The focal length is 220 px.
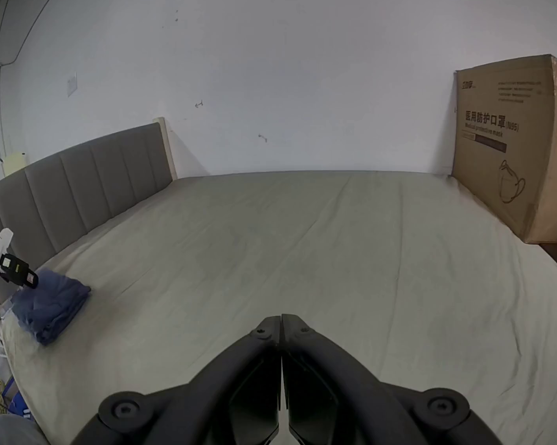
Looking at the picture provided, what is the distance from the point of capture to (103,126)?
1250 millimetres

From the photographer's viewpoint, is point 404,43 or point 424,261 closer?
point 424,261

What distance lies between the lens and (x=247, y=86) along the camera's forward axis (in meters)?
0.926

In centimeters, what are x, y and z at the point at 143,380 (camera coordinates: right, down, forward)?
(-19.0, 22.1, 22.3)

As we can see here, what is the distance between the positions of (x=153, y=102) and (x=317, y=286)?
1.358 m

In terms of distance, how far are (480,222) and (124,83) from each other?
1933 millimetres

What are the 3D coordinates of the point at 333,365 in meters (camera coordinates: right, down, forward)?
(0.018, 0.049, 0.064)

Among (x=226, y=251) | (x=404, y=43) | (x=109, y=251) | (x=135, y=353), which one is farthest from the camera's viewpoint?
(x=404, y=43)

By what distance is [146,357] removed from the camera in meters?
0.258

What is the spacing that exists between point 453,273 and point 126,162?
124.9cm

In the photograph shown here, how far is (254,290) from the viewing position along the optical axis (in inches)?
14.79

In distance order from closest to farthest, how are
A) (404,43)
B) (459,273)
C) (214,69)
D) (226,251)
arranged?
(459,273) → (226,251) → (404,43) → (214,69)

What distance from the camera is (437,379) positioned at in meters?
0.181

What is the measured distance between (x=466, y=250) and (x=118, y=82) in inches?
76.13

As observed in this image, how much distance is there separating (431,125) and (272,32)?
2.721 ft

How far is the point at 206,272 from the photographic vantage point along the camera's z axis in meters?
0.431

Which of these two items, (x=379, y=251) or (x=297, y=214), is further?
(x=297, y=214)

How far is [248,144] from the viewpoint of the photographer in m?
1.065

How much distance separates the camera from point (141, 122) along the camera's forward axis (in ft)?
3.804

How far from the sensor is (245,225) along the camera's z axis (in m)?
0.593

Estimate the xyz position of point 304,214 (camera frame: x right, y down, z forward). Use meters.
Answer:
(0.072, -0.023, 0.613)

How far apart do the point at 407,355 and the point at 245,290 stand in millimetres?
277

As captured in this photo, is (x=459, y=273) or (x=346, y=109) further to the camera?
(x=346, y=109)
